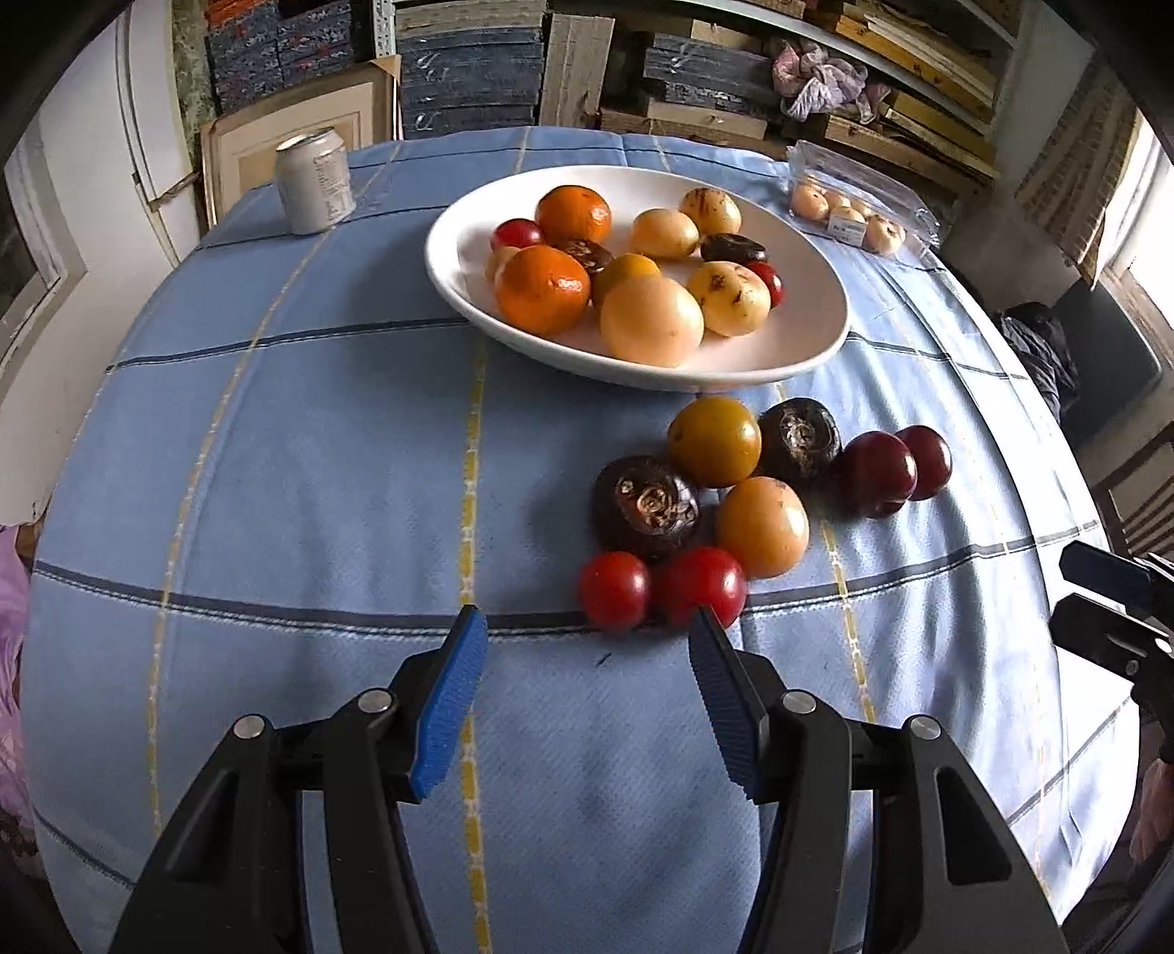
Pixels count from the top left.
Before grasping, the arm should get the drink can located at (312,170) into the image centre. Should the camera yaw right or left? Left.
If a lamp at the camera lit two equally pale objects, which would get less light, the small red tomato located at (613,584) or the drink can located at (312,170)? The drink can.
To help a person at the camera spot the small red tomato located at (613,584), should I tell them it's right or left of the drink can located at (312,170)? Right.
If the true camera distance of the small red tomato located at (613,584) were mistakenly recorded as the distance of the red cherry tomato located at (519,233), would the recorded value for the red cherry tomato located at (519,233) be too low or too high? Too low.
